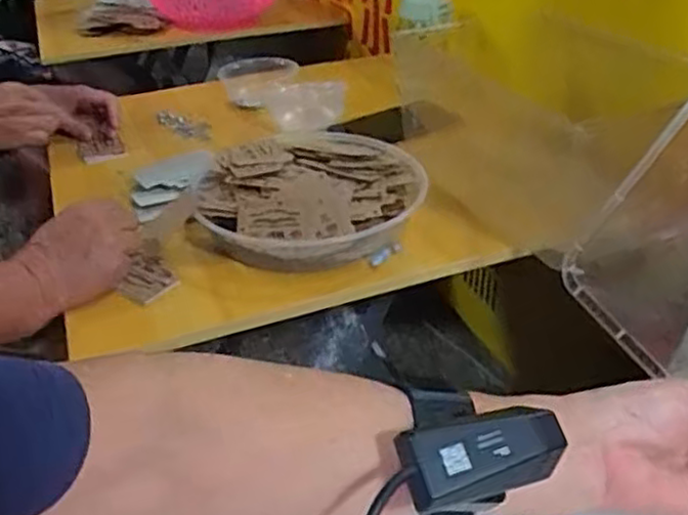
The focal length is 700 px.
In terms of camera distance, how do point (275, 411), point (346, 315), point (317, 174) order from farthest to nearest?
point (346, 315)
point (317, 174)
point (275, 411)

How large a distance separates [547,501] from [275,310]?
0.956 ft

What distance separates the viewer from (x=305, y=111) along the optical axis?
1.00 meters

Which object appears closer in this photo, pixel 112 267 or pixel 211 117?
pixel 112 267

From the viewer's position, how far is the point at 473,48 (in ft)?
3.57

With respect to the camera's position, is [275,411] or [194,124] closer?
[275,411]

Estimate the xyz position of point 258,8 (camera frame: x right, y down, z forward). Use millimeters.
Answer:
(-245, -713, 1951)

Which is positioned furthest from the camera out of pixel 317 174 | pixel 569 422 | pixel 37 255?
pixel 317 174

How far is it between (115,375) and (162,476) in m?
0.05

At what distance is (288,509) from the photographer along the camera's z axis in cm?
32.4

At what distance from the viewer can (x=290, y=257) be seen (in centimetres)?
64.2

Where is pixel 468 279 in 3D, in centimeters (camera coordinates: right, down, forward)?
(24.4, 4.0, 141.2)

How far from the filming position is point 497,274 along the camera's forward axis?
1.39 meters

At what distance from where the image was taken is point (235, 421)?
12.46 inches

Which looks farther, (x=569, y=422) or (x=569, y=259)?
(x=569, y=259)

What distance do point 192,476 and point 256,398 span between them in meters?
0.04

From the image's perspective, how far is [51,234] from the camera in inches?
24.14

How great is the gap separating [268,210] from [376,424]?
0.35 meters

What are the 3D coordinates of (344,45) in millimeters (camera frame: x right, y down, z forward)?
(1, -554, 1798)

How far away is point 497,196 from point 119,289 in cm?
41.5

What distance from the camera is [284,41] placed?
68.97 inches

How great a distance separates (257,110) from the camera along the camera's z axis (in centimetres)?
107.6

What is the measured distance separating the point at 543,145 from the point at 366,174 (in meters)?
0.20
